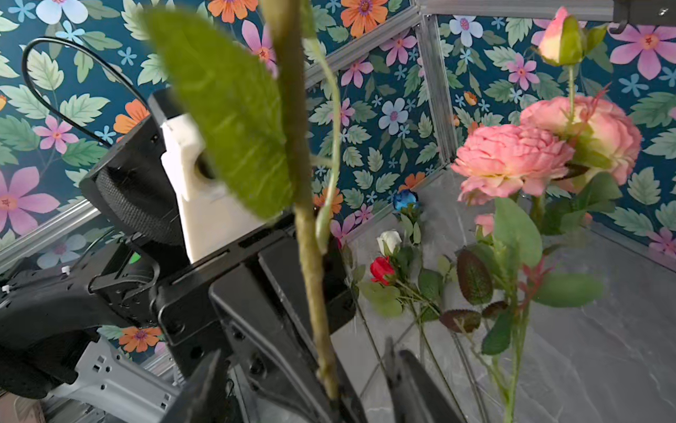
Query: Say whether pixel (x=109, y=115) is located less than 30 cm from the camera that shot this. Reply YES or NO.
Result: NO
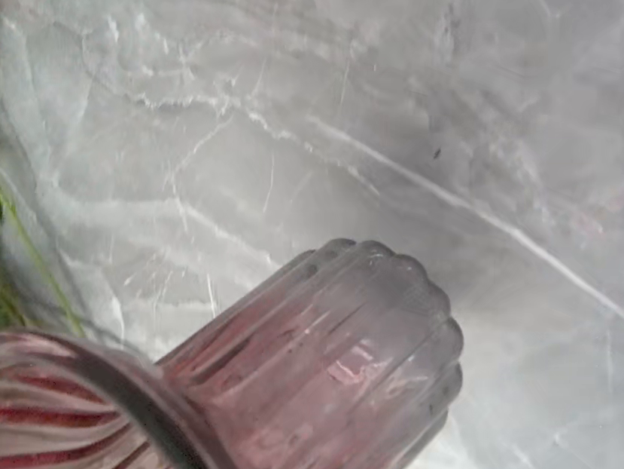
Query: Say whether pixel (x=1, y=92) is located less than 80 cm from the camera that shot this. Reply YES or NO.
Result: YES
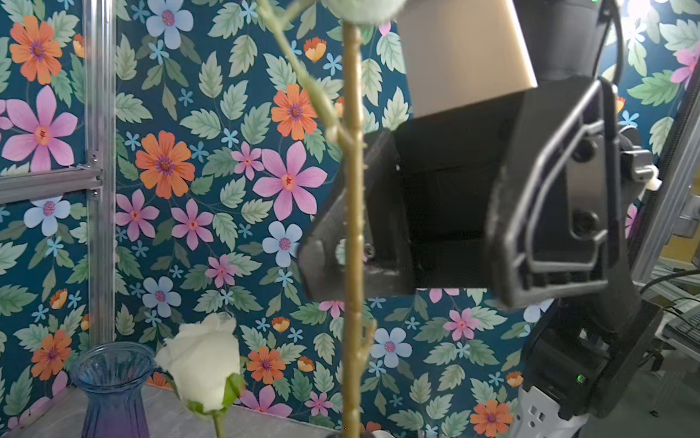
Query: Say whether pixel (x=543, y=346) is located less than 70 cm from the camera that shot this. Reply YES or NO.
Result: YES
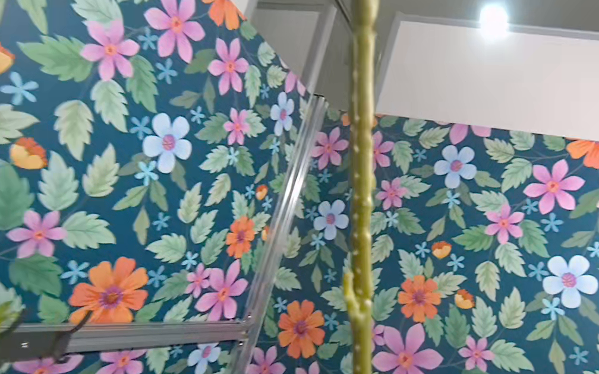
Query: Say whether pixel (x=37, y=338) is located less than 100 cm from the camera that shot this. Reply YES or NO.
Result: YES
